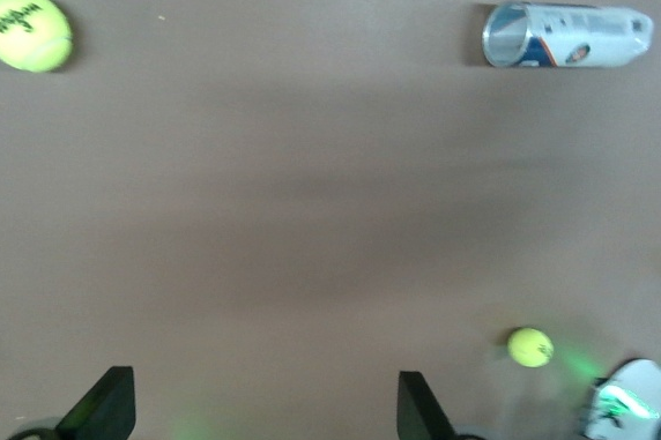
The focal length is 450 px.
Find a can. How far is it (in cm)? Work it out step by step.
Position in the image: (526, 34)
Opposite edges: (567, 5), (567, 66)
Size in the image = 66 - 5 = 61 px
Real size ≈ 7.2 cm
Distance from the camera = focal length × real size / size in the image = 450 × 7.2 / 61 = 53.1 cm
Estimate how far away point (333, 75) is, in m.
0.540
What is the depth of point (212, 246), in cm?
57.3
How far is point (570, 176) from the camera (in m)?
0.721
